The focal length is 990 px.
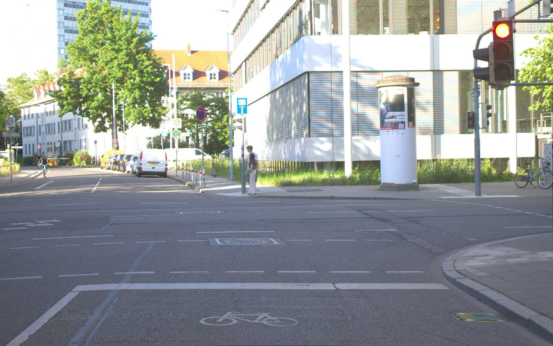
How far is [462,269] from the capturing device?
13269mm

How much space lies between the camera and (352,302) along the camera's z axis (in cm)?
1048

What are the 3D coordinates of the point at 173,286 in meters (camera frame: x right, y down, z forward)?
(-1.17, 1.35, 11.43)

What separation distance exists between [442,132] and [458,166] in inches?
301

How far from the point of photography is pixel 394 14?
171 ft

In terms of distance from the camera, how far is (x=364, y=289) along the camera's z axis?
11.4 m

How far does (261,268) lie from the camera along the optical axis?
13.3m

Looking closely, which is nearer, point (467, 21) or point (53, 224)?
point (53, 224)

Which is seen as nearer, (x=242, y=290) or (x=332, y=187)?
(x=242, y=290)

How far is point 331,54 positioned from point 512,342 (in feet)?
128

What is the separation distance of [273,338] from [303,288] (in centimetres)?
321

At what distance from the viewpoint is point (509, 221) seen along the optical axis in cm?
2067

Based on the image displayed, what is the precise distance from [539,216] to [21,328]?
1555 centimetres

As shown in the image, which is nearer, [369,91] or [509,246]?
[509,246]

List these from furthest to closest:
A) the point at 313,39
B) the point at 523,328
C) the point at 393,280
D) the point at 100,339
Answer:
1. the point at 313,39
2. the point at 393,280
3. the point at 523,328
4. the point at 100,339

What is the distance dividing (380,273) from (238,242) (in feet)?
14.4

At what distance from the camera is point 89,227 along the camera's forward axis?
2041 centimetres

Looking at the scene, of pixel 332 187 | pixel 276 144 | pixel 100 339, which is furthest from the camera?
pixel 276 144

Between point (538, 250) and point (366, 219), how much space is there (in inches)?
274

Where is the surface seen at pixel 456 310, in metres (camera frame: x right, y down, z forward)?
(1.86, 1.43, 10.08)

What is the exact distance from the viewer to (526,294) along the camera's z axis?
414 inches

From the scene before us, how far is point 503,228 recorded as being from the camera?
19400mm

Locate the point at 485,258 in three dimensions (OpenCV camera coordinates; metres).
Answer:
(3.05, 1.28, 14.28)
